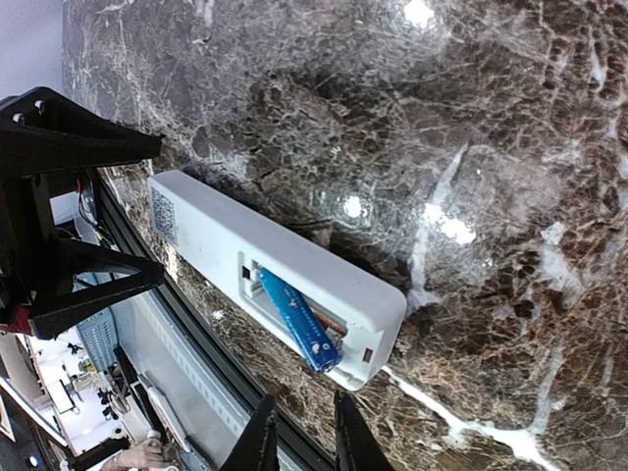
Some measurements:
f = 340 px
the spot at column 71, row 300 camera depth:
0.14 m
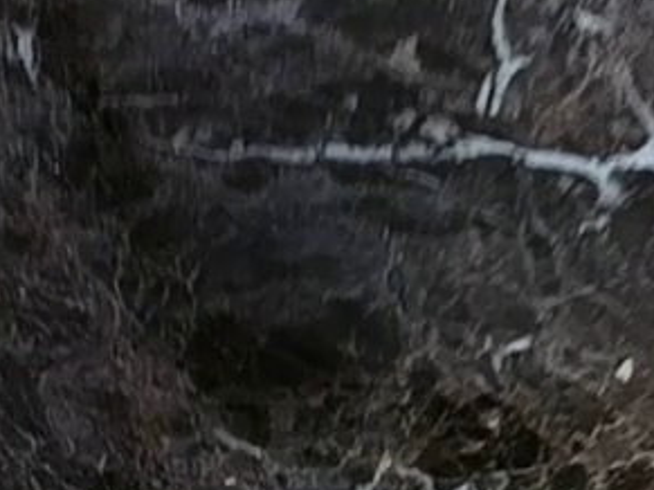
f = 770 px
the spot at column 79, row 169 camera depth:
0.27 m
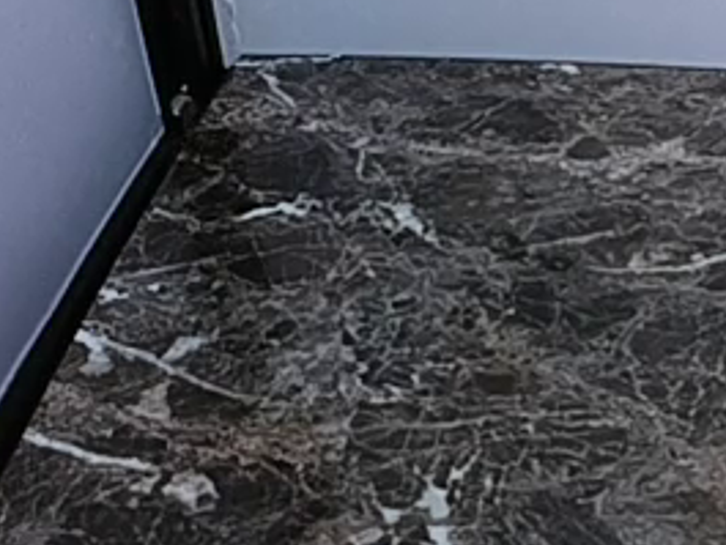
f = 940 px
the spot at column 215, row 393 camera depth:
0.28 m
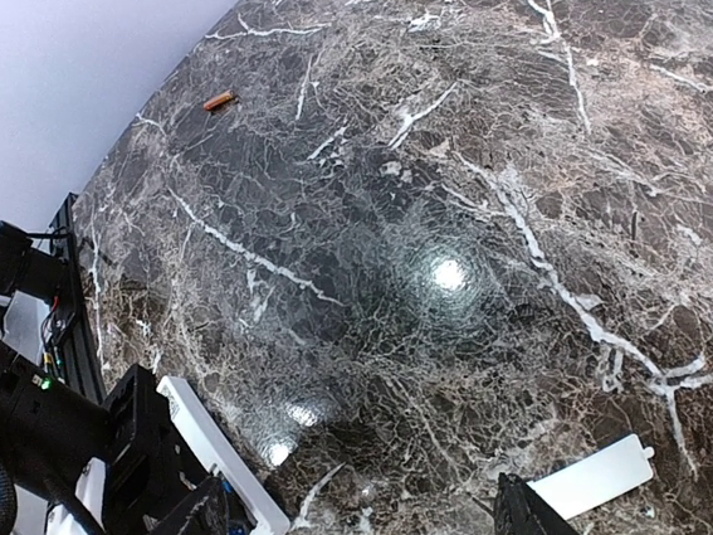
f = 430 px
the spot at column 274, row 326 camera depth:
0.29 m
